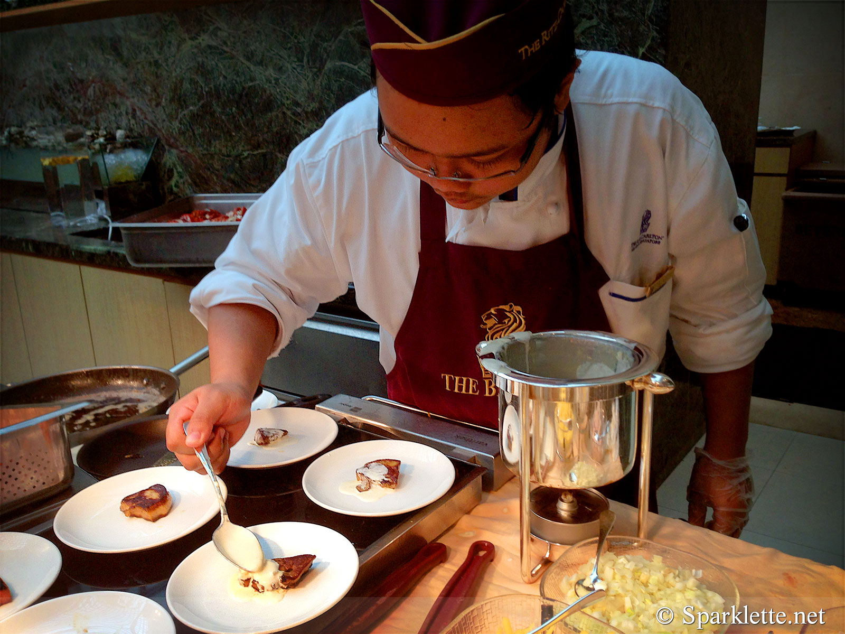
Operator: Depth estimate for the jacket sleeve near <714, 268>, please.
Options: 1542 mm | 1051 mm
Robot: 1051 mm
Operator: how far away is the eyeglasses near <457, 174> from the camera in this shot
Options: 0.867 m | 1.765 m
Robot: 0.867 m
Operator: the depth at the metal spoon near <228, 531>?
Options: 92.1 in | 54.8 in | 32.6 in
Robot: 32.6 in
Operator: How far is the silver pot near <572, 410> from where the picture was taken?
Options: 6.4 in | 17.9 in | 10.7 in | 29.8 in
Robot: 29.8 in
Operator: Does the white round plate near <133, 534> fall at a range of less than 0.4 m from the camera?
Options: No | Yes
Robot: No
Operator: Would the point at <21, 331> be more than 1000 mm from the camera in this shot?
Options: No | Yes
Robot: Yes
